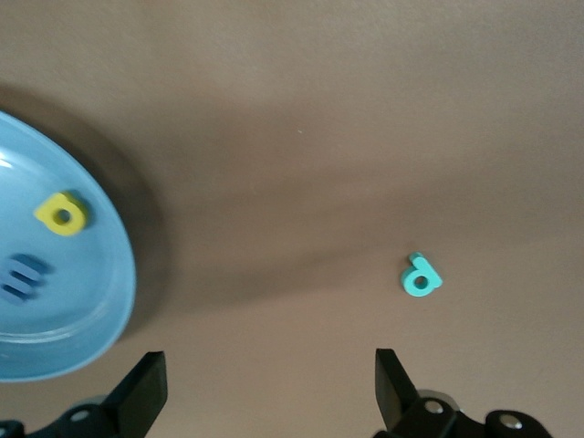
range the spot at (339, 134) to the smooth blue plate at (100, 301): 201 mm
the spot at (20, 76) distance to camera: 197 mm
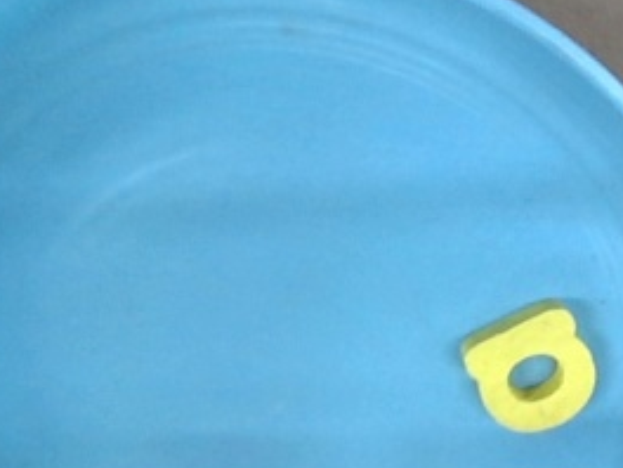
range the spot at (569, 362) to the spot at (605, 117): 53 mm
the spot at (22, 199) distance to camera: 194 mm
